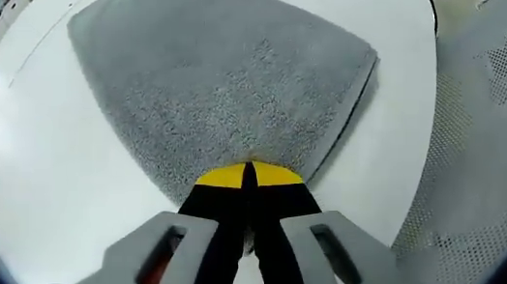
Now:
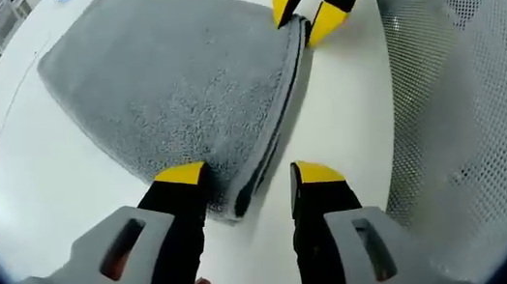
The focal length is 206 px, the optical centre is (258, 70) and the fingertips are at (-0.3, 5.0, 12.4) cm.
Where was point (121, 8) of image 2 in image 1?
out of view
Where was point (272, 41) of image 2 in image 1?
[337, 65]
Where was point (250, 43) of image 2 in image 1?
[311, 62]
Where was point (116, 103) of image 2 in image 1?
[145, 91]
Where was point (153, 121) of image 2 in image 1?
[183, 122]
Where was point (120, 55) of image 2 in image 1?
[159, 39]
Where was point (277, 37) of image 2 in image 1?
[343, 63]
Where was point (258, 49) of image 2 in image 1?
[320, 70]
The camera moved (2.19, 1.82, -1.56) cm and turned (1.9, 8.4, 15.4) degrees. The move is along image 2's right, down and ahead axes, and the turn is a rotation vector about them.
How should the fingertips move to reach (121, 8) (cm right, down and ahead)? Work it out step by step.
Same point in image 1: out of view, so can't triangulate
Depth: about 22.1 cm
Right of the camera: about -18.3 cm
Down from the camera: about -8.4 cm
Offset = (right, down, depth) - fingertips = (-18.3, -8.4, 22.1) - (-0.3, 5.0, 12.4) = (-18.0, -13.4, 9.7) cm
If I closed now, would that point be between the fingertips? no
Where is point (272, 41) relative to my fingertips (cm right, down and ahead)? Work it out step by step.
Same point in image 1: (337, 65)
Lens distortion: too large to triangulate
Depth: about 16.8 cm
Right of the camera = (x - centre x) * depth / focal length = (272 - 258) * 16.8 / 206 = 1.1 cm
Down from the camera = (y - centre y) * depth / focal length = (41 - 70) * 16.8 / 206 = -2.4 cm
Offset = (right, down, depth) - fingertips = (1.1, -2.4, 16.8) - (-0.3, 5.0, 12.4) = (1.4, -7.4, 4.4) cm
If I closed now, would that point be between the fingertips? no
